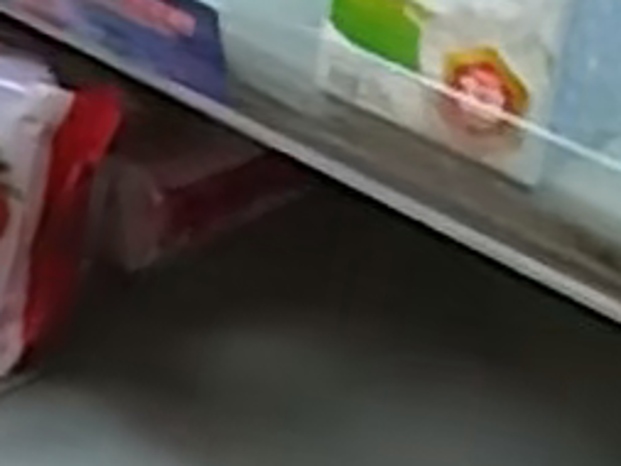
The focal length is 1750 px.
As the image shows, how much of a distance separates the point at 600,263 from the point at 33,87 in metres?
0.24

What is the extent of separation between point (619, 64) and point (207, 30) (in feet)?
0.35

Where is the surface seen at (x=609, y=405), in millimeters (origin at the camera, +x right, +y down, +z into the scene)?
(102, 59, 596)

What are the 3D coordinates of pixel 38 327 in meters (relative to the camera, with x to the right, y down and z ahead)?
(-0.092, 0.032, 0.609)

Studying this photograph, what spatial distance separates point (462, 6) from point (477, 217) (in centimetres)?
5.2

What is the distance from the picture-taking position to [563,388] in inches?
23.67

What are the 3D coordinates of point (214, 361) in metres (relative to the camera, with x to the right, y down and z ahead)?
(-0.033, 0.044, 0.618)

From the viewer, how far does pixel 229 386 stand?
60.8 cm

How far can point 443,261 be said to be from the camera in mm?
636

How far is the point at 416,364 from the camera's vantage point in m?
0.61

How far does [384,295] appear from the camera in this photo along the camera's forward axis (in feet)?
2.13

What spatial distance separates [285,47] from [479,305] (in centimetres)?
22.5

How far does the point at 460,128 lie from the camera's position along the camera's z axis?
0.39m

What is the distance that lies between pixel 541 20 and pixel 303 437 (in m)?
0.25

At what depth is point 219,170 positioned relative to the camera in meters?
0.63

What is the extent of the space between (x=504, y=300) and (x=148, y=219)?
0.13 meters

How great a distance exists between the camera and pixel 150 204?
2.050 feet

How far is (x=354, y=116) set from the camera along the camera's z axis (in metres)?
0.42
